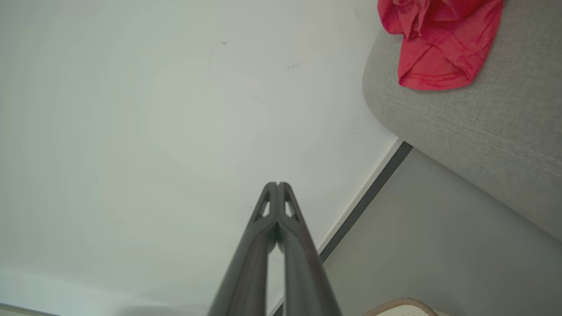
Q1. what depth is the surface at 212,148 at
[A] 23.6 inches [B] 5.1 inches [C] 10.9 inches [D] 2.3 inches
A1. A

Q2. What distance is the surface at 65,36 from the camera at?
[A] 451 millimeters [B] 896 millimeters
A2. A

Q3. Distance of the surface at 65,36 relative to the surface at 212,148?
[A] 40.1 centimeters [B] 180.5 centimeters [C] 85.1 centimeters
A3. A

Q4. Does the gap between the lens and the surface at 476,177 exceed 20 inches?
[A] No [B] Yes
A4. A

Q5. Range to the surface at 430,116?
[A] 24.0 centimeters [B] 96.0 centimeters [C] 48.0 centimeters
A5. A

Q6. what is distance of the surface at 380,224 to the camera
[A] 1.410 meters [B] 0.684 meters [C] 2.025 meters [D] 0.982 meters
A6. B

